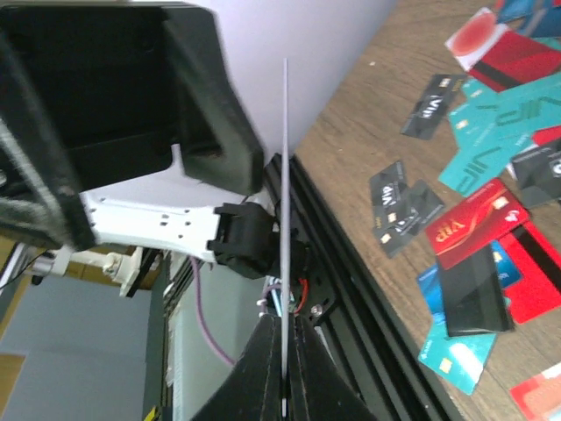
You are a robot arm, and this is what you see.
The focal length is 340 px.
open gripper how much for the card holder at pixel column 476, row 310? [millimetres] Return JSON.

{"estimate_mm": 51}

Quick question, how long is the black VIP card at pixel column 429, row 110? [millimetres] Return JSON.

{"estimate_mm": 85}

Depth estimate for the black VIP card at pixel column 429, row 110, please. [millimetres] Return JSON.

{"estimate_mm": 419}

How far away from the viewer does the card holder at pixel column 476, row 310 sit? [millimetres] Return JSON.

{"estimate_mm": 292}

